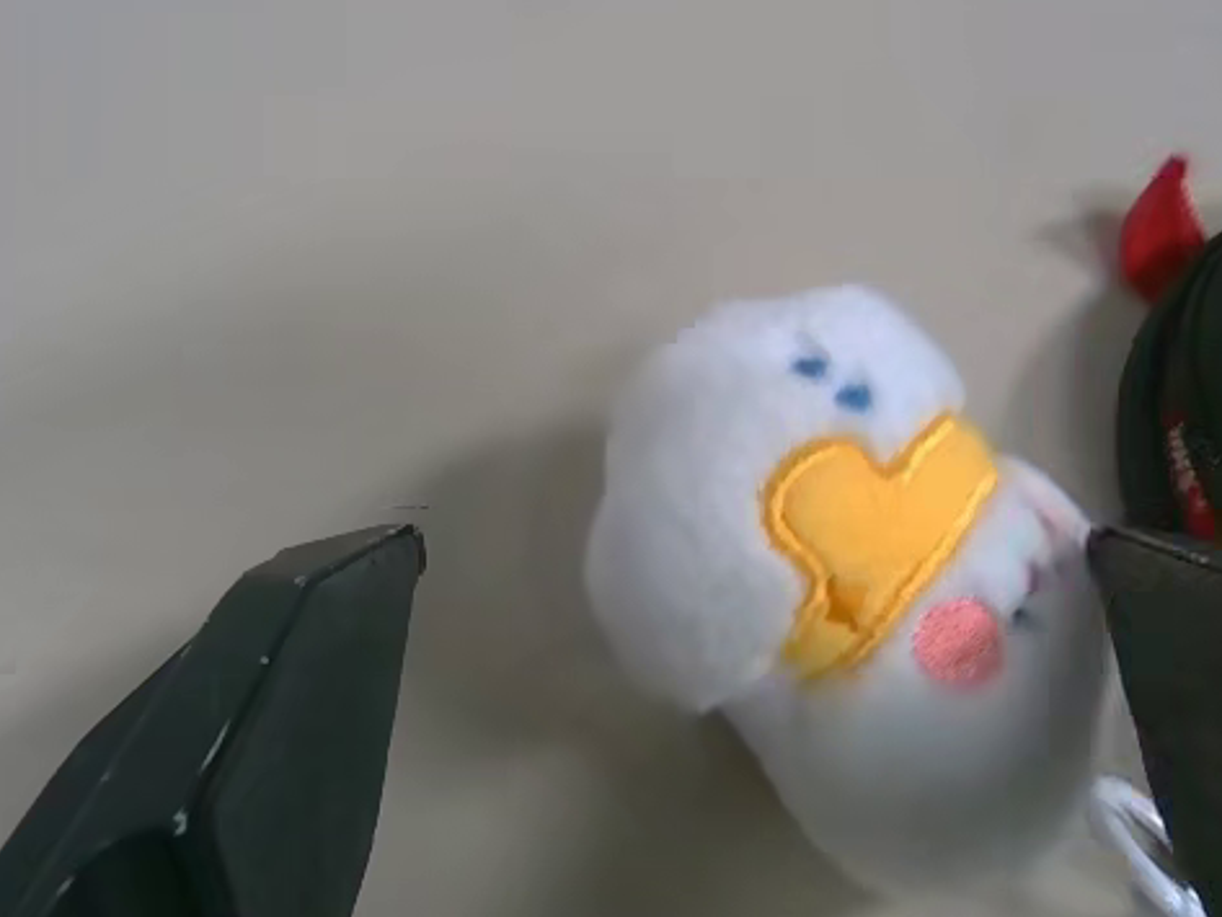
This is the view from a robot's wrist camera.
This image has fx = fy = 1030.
Q: What's the small white plush toy @ (x=817, y=564)'s width? Use mm. Return JSON.
A: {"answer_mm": 42}
Q: distance camera the small white plush toy @ (x=817, y=564)
Use mm. Return JSON.
A: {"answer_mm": 100}
